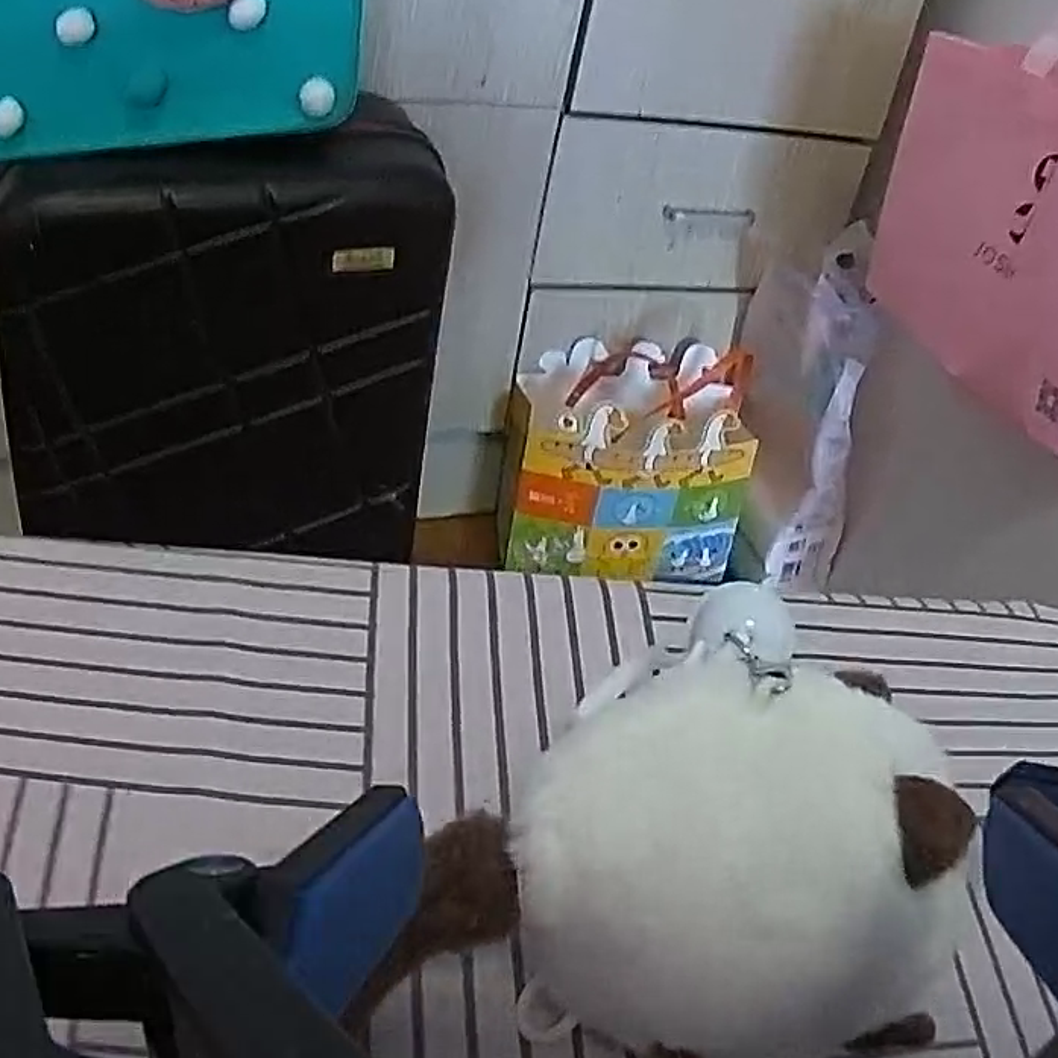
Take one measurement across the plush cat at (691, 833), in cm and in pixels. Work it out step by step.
True size ≈ 7.7 cm
Edges: (639, 1051), (742, 629)
Size in the image = √((742 − 639)² + (1051 − 629)²) = 434 px
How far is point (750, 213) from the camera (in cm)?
113.3
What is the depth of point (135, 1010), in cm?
8.3
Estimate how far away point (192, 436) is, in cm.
80.2
